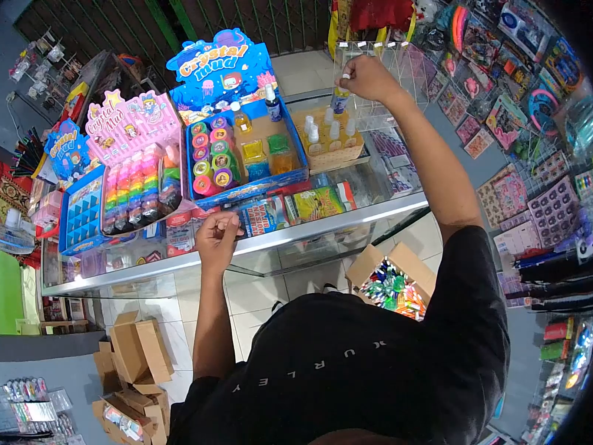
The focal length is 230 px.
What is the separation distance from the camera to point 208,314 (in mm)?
396

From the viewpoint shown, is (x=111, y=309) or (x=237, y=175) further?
(x=111, y=309)

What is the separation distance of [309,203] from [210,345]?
0.464 meters

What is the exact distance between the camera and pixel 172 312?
140.8 cm

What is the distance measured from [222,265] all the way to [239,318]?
46.31 inches

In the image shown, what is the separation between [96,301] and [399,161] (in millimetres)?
2405

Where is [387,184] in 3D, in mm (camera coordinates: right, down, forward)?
(283, -117, 664)

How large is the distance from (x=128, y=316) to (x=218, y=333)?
1406mm

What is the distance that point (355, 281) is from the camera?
867 millimetres

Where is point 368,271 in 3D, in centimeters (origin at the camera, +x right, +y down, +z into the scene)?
(29.8, 19.5, 88.6)

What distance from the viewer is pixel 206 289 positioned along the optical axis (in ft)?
1.331

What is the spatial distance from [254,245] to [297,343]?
1.021ft

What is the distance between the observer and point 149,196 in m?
0.440

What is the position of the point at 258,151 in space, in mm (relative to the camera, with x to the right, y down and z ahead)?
(-85, -167, 511)

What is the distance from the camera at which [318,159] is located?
0.463 meters

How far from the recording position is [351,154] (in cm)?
47.4

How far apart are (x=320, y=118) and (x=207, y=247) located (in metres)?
0.364

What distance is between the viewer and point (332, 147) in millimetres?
467

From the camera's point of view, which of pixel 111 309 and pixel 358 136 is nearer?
pixel 358 136

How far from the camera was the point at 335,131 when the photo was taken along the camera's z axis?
16.88 inches
